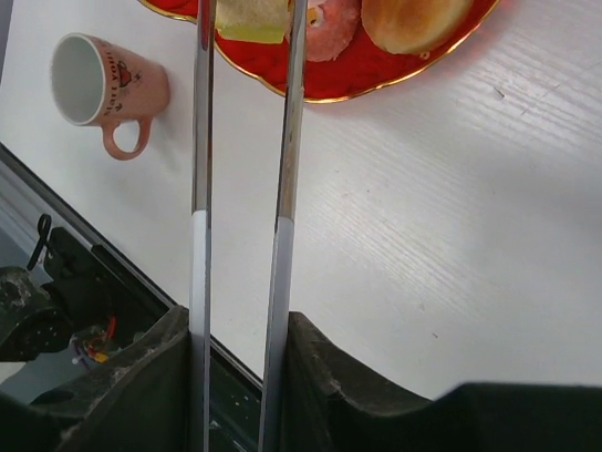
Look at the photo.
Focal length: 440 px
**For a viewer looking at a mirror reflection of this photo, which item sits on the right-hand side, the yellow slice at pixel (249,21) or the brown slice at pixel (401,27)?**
the yellow slice

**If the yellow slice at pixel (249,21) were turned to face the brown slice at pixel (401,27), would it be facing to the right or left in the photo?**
right

